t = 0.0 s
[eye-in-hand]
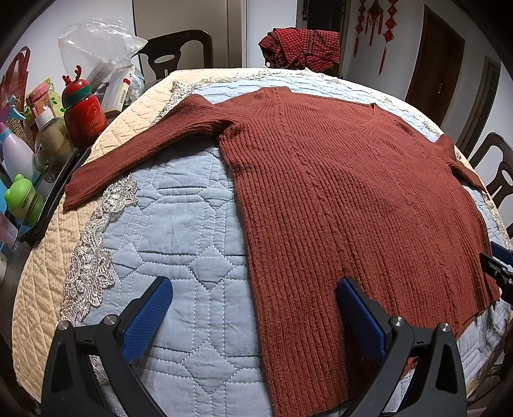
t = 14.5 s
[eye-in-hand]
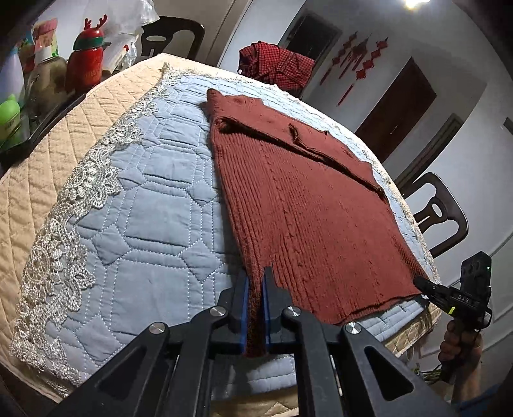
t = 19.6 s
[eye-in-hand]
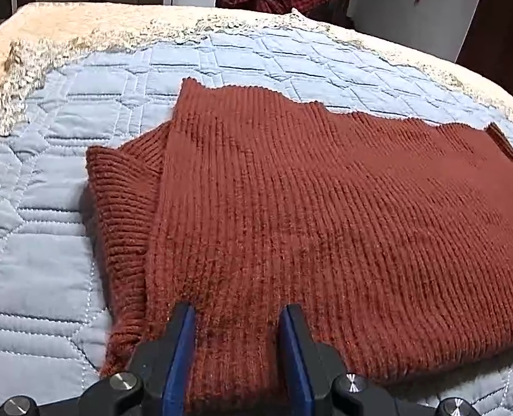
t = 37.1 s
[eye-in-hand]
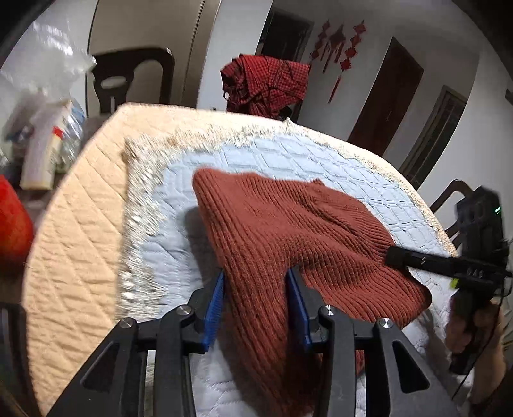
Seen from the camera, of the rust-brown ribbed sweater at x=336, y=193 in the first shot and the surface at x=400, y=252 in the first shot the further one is the rust-brown ribbed sweater at x=336, y=193 in the first shot.
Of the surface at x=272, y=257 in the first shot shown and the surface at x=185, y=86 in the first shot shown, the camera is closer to the surface at x=272, y=257 in the first shot shown.
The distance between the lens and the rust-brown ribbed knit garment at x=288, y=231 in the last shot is 0.151 meters.
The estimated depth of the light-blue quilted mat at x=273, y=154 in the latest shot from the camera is 0.332 meters.
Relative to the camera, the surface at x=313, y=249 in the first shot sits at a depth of 0.127 meters.
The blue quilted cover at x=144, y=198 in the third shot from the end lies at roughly 0.138 meters from the camera.
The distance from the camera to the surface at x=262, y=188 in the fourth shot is 0.196 meters.
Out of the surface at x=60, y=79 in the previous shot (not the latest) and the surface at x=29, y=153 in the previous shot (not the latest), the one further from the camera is the surface at x=60, y=79 in the previous shot (not the latest).
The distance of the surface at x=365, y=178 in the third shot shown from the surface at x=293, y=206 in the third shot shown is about 0.056 meters.
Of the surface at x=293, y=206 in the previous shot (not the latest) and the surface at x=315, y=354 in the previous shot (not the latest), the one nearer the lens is the surface at x=315, y=354 in the previous shot (not the latest).
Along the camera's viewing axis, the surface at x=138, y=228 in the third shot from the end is 0.122 meters out.
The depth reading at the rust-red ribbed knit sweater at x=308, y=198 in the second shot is 0.207 meters.
